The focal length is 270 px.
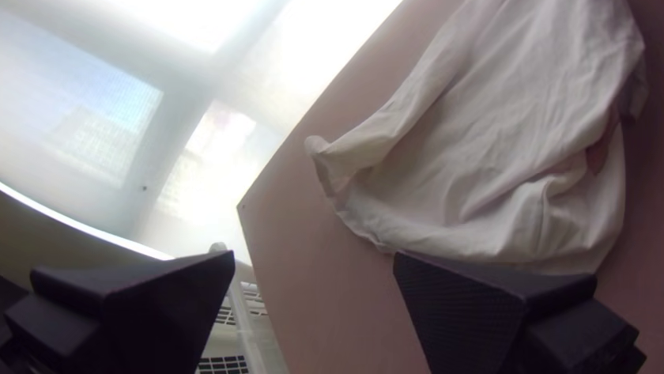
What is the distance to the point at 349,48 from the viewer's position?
0.597 meters

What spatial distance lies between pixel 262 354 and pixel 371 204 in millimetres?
262

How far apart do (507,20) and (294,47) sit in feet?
1.557

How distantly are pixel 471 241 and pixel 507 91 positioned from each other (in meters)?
0.176

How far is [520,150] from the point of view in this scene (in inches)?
8.32

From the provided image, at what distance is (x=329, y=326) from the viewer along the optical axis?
29.7 centimetres

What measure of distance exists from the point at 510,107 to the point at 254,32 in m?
0.543

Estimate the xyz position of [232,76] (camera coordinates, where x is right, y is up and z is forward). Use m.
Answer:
(-0.227, 0.259, 0.567)

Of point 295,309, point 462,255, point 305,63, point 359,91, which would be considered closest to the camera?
point 462,255

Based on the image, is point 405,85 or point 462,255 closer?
point 462,255

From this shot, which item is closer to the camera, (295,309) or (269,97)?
(295,309)

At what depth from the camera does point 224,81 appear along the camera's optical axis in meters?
0.564

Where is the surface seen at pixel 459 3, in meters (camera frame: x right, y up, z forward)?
(0.219, 0.303, 0.342)

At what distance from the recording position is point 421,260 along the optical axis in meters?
0.088

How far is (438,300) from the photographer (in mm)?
76

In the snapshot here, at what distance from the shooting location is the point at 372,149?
1.087 ft

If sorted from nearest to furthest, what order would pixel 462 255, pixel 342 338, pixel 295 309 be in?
pixel 462 255 → pixel 342 338 → pixel 295 309

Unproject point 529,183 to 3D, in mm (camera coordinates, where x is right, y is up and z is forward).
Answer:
(172, 3, 192)

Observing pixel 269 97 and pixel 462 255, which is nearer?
pixel 462 255

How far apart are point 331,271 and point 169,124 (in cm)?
51.2

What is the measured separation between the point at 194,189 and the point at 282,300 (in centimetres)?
44.5

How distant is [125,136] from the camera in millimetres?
509

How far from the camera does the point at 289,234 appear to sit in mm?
415
